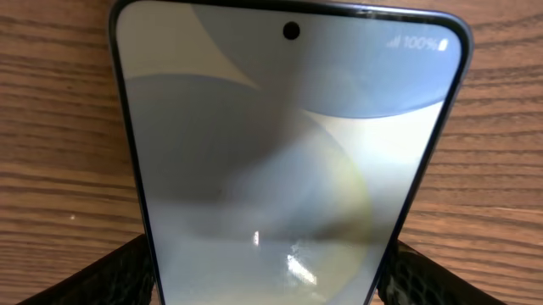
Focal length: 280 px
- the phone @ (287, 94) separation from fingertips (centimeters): 5.6
